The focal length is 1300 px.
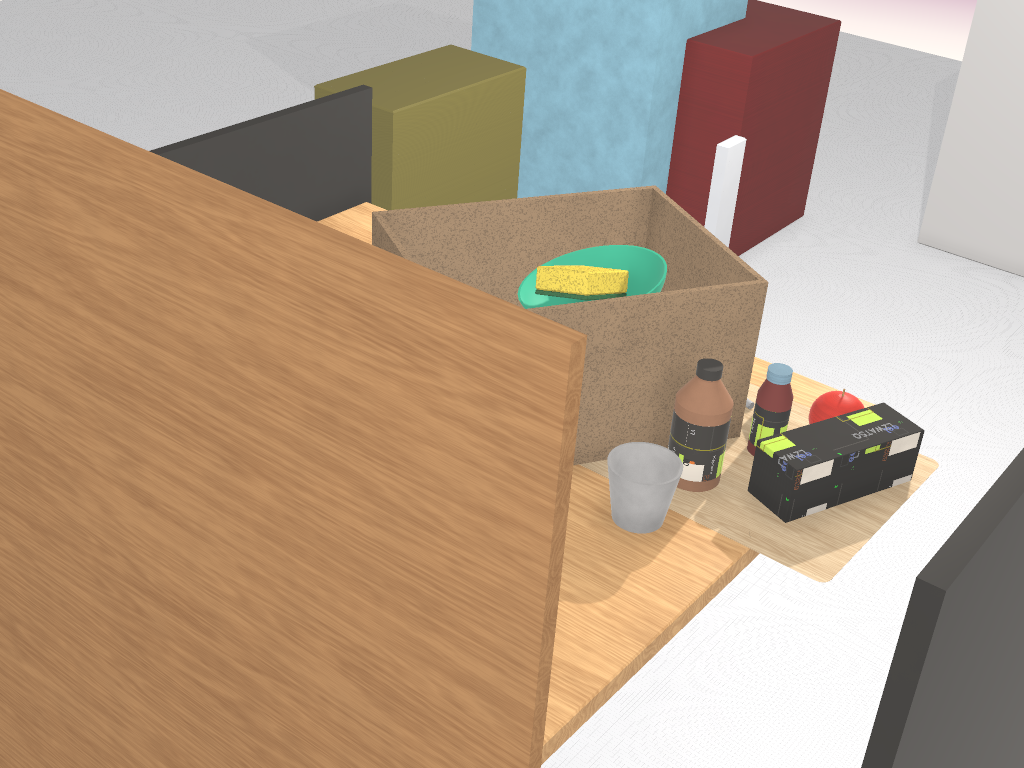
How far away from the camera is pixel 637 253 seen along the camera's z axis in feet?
5.55

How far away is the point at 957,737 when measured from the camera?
110.7 cm

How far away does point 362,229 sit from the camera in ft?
6.93

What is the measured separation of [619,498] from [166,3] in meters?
4.98

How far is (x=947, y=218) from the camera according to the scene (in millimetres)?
3958

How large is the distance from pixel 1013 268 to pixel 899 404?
96.3 cm

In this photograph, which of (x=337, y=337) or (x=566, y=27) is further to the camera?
(x=566, y=27)

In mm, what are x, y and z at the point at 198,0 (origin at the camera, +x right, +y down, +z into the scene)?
(-1411, -1726, 5846)

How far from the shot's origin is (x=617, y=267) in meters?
1.71

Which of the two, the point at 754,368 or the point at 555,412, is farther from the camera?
the point at 754,368

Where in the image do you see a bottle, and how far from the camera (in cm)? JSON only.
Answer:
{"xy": [772, 405], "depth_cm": 157.0}

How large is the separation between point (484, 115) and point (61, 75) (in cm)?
245.0

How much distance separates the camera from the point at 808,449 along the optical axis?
4.919ft

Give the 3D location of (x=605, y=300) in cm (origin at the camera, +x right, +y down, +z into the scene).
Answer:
(10.6, -9.5, 147.1)

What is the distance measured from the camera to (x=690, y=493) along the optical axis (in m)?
1.54

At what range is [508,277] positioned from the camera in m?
1.75

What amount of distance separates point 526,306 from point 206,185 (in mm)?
566

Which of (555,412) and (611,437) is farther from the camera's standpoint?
(611,437)
